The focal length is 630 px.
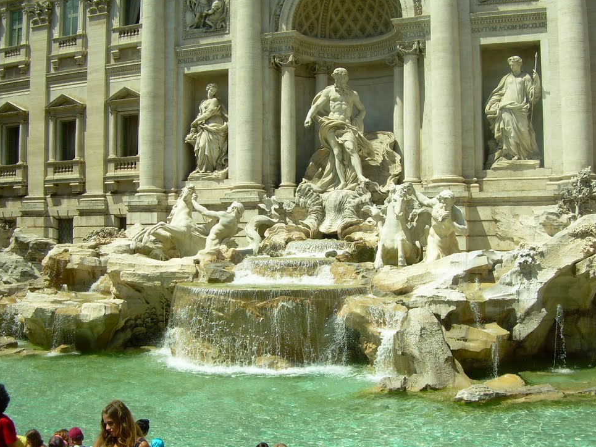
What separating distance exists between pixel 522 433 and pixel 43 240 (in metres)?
16.2

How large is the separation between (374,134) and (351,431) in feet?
38.1

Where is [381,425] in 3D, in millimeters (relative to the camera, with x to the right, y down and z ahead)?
(1017, 2449, 7628)

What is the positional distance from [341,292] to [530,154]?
7.57 meters

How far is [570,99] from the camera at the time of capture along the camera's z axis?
14867mm

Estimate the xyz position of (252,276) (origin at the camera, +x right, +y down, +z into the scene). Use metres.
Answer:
(-0.92, 1.09, 12.88)

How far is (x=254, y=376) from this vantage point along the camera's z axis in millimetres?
10291

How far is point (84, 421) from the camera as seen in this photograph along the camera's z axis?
26.6 ft

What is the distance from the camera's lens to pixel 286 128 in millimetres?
17736

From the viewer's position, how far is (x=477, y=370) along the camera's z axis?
985 cm

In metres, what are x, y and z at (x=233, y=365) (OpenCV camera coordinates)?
(-1.12, 2.48, 11.03)

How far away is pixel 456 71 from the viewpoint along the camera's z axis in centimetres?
1575

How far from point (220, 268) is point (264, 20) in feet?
27.2

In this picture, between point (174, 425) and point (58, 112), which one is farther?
point (58, 112)

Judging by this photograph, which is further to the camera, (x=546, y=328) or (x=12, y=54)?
(x=12, y=54)

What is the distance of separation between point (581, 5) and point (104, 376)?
43.9ft

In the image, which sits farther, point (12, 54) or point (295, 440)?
point (12, 54)

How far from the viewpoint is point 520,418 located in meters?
7.73

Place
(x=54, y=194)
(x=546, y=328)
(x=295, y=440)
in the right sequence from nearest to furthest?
(x=295, y=440) → (x=546, y=328) → (x=54, y=194)

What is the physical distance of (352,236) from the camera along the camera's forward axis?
14.8m

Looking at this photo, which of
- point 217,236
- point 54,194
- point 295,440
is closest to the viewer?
point 295,440

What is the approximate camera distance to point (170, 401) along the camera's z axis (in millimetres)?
8872

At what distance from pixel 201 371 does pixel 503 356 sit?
16.4 feet
